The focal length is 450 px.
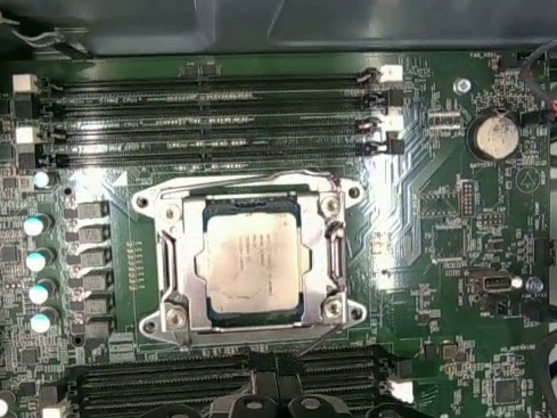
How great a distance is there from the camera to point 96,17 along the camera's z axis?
157mm

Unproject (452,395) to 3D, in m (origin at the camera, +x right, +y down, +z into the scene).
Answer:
(0.085, 0.091, 0.227)

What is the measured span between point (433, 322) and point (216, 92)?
0.15 m

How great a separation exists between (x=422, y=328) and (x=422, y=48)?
13.1 cm

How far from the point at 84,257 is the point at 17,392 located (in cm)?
7.1

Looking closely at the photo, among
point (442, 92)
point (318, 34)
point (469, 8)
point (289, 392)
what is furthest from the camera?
point (442, 92)

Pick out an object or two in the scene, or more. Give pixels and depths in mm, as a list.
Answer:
- motherboard [432, 228]: 218 mm
- socket [246, 257]: 197 mm

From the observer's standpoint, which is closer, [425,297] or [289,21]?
[289,21]

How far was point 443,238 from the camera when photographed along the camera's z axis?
0.22 m

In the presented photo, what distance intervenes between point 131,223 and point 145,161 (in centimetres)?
2.9

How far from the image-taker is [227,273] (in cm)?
19.7

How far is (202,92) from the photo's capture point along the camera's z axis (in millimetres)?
195

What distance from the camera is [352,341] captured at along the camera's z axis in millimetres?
217

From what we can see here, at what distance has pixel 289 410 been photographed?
0.11m

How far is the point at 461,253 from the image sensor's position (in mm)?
221

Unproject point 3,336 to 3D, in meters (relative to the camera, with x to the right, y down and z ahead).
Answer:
(-0.122, 0.057, 0.193)

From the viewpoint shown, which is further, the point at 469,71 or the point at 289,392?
the point at 469,71

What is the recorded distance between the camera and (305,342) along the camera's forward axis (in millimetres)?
212
